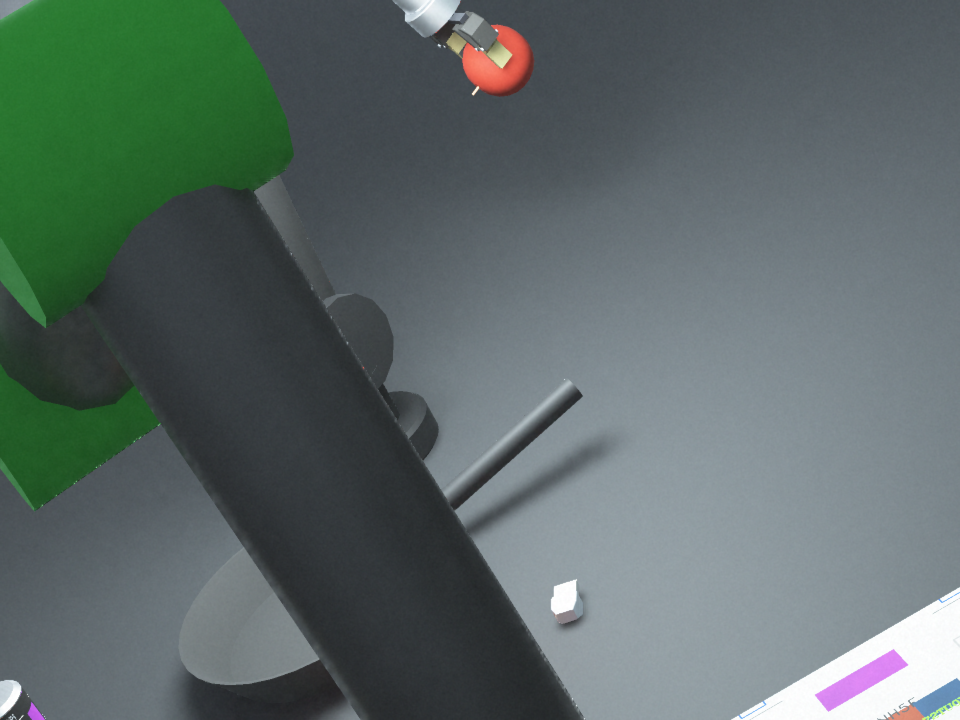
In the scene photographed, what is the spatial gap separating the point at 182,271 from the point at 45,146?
64mm

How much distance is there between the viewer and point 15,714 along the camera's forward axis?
1.30 meters

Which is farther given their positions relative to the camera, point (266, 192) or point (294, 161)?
point (294, 161)

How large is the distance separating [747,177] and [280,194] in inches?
21.96

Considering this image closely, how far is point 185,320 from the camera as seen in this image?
586 millimetres

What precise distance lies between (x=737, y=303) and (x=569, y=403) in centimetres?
23.9

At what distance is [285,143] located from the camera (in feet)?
1.97

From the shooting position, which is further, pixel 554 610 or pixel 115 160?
pixel 554 610

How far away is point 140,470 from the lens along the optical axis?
1880mm

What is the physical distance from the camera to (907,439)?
1302 mm

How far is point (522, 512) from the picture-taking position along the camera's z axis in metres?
1.46

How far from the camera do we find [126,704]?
1.48 meters

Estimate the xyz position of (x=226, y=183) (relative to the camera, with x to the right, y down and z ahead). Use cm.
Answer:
(-8.9, -6.2, 59.3)

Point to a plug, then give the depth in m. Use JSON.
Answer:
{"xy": [567, 602], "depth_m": 1.293}

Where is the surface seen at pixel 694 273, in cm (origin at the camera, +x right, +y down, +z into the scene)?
(21.4, -8.6, 168.9)

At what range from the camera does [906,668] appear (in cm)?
109.6

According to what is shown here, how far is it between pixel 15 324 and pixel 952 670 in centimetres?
66.2

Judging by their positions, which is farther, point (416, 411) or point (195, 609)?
point (416, 411)
